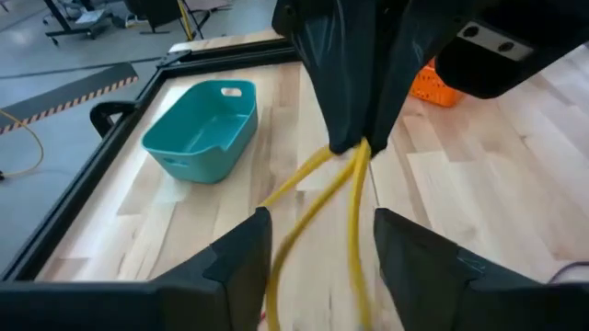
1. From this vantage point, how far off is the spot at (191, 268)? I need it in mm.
63 millimetres.
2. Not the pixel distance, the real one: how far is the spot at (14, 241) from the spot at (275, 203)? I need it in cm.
About 192.4 centimetres, straight-line.
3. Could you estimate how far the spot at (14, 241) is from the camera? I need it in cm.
Somewhere near 154.5 centimetres.
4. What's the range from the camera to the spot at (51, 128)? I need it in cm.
About 232.6 centimetres.
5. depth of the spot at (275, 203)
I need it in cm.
I'd estimate 33.1 centimetres.
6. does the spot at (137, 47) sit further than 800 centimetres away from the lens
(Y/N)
N.
